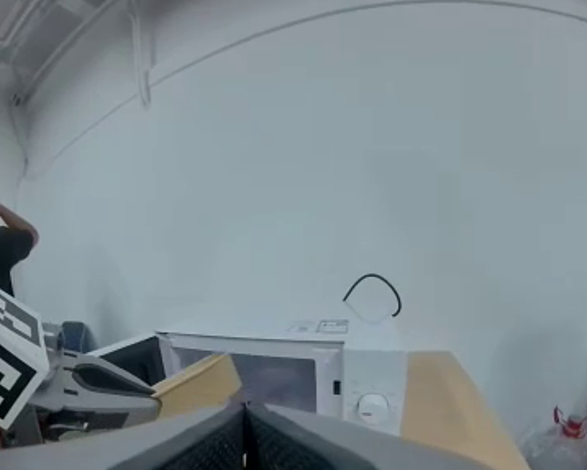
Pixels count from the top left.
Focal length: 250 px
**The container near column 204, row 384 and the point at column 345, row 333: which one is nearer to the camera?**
the container near column 204, row 384

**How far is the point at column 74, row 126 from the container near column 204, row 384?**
about 193.1 cm

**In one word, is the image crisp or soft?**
Soft

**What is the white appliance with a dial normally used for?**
Heating food

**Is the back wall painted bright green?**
No, it's whitish grey

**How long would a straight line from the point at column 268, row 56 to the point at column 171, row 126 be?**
about 52.5 cm

